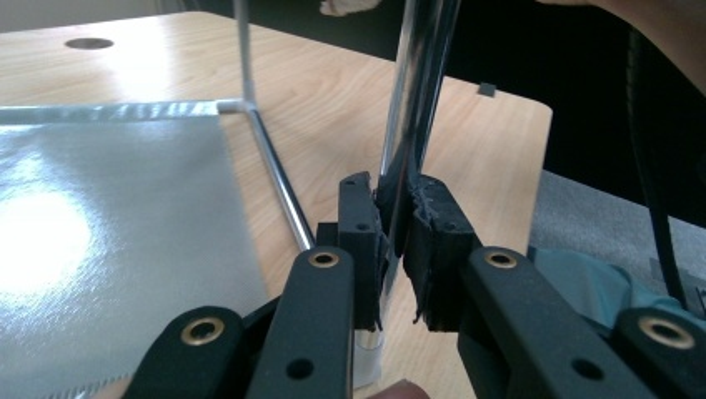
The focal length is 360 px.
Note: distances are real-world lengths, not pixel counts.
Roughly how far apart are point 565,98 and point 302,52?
0.870m

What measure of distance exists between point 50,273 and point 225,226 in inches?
3.21

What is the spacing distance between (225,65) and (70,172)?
0.238 m

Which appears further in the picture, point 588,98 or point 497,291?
point 588,98

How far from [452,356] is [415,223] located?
98 millimetres

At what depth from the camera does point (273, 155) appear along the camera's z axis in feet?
0.896

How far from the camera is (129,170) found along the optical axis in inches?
9.42

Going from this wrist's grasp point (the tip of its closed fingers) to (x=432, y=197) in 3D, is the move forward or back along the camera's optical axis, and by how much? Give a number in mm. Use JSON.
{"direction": "back", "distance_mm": 21}

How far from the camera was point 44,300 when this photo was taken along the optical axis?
0.518ft

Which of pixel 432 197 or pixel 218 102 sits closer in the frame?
pixel 432 197

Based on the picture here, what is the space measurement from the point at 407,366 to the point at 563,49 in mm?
1084

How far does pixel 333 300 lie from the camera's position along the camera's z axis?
64 millimetres

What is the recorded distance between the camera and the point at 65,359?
139 mm

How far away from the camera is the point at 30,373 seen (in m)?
0.134

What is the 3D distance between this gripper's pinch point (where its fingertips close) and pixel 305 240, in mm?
101

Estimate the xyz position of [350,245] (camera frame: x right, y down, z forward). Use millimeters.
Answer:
(-1, 10, 80)

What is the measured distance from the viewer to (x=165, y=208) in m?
0.213

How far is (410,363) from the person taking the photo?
0.509ft

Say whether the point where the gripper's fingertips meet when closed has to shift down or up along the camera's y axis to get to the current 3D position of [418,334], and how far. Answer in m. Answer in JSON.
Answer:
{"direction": "down", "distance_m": 0.055}

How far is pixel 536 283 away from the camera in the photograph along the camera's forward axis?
0.067 m

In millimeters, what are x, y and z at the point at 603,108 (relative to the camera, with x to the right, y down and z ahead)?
(709, -258, 1014)

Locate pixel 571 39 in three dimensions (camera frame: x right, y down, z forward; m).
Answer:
(0.577, -0.424, 0.944)

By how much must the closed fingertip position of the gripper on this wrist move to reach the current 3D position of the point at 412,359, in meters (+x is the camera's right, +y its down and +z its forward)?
(0.016, 0.062, 0.043)

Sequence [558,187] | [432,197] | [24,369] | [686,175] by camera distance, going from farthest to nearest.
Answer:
1. [558,187]
2. [686,175]
3. [24,369]
4. [432,197]

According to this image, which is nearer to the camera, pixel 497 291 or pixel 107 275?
pixel 497 291

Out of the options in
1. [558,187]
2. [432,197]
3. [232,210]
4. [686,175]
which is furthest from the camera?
[558,187]

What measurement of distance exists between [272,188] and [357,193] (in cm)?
15.5
